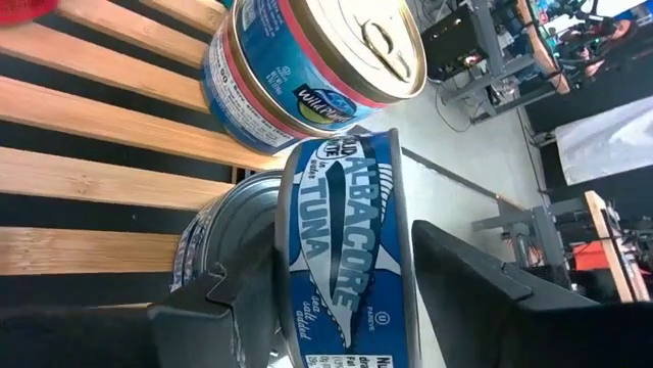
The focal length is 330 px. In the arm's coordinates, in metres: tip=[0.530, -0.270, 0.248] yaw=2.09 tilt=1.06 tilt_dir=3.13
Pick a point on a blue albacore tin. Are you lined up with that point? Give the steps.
Blue albacore tin: at (342, 245)
Where the gripper would land if lowered vertically: (240, 275)
Gap right in the image ≈ -0.018 m (measured in the arm's xy plane; from this camera angle, the point appears right of the landing spot)
Gap up in the image ≈ -0.009 m (measured in the arm's xy plane; from this camera angle, the point appears above the landing spot)
Image right, in the arm's axes = (cos(yaw), sin(yaw)) = (cos(2.09), sin(2.09)) = (-0.496, 0.868)
Image up, in the arm's axes = (-sin(yaw), cos(yaw)) = (-0.868, -0.496)
Move = gap right * image right + gap up * image up = -0.018 * (-0.496, 0.868) + (-0.009) * (-0.868, -0.496) = (0.017, -0.011) m
Goal = tip + move = (0.530, -0.270) + (0.017, -0.011) = (0.547, -0.281) m
Length of the move = sqrt(0.017^2 + (-0.011)^2) = 0.02025 m
Lined up (within 0.02 m)? 0.02025 >= 0.02, so no
